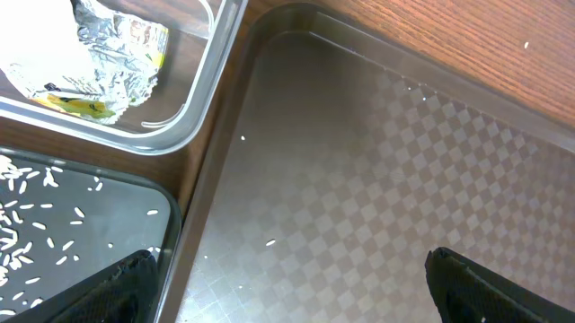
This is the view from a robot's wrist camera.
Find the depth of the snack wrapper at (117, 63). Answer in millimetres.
roughly 165 millimetres
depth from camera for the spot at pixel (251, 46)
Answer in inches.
roughly 8.1 inches
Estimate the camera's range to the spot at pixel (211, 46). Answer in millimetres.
roughly 195 millimetres
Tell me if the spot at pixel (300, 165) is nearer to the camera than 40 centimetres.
yes
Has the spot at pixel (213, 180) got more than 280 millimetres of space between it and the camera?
no
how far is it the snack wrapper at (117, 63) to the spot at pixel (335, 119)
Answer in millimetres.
roughly 149 millimetres
